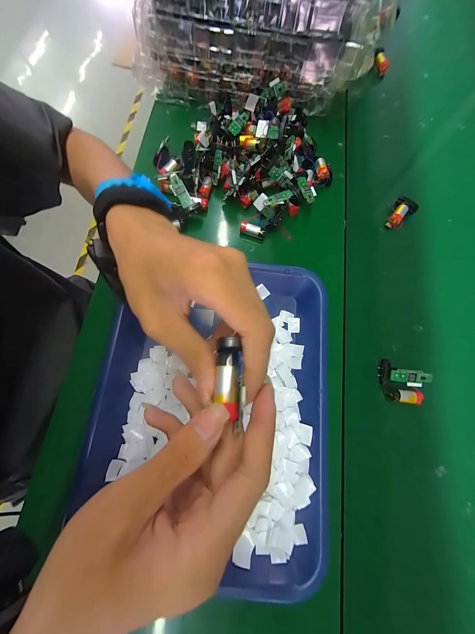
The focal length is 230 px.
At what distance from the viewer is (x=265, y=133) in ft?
1.065

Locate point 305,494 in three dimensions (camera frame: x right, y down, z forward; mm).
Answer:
(70, 185, 241)

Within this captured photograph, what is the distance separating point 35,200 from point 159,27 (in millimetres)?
304

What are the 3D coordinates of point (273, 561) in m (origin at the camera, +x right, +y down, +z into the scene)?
(0.036, 0.244, 0.232)

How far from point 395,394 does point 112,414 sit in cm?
33.5

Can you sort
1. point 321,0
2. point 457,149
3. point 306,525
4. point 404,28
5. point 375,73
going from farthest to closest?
point 457,149 > point 404,28 > point 375,73 > point 321,0 > point 306,525

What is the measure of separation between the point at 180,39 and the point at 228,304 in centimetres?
44.6

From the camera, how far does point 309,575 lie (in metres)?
0.220

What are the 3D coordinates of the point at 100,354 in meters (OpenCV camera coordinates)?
(-0.171, 0.046, 0.289)

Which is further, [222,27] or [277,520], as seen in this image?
[222,27]

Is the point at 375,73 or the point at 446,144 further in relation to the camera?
the point at 446,144

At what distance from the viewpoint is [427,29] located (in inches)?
21.47

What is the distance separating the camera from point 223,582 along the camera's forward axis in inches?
8.49

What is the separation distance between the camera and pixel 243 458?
0.116m

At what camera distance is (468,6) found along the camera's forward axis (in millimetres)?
538

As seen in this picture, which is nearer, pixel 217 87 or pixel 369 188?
pixel 217 87

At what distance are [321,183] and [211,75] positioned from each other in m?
0.237

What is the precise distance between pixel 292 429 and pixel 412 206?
1.231 ft

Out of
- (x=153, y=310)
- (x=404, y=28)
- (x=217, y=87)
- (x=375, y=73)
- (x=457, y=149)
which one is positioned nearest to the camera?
(x=153, y=310)

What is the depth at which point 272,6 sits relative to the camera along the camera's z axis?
0.292 meters

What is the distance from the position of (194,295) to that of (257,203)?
10.43 inches

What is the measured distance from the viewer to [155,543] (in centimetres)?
10.1

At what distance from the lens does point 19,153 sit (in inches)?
8.23
